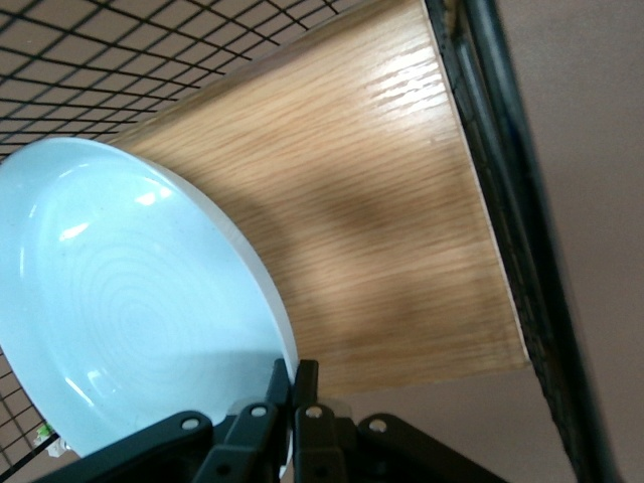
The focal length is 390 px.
Q1. What's the distance to the plate at x=121, y=313 from the camera position?
A1. 194 mm

Q2. How far from the spot at x=392, y=395 is the plate at x=121, y=313?
A2. 255 mm

Q3. Please compute the straight-line distance between the spot at x=64, y=245 and the spot at x=164, y=294.
A3. 60 mm

Q4. Say whether the spot at x=470, y=413 is located less than 200 mm from the camera that shot this.
A4. no

Q5. Next, the distance between the spot at x=354, y=61 and the spot at x=470, y=413.
A5. 315 mm

Q6. Of the spot at x=157, y=68 and the spot at x=64, y=245, which one is farther from the camera?
A6. the spot at x=157, y=68

Q7. At what distance from the camera does the spot at x=354, y=61 appear?
A7. 145 mm

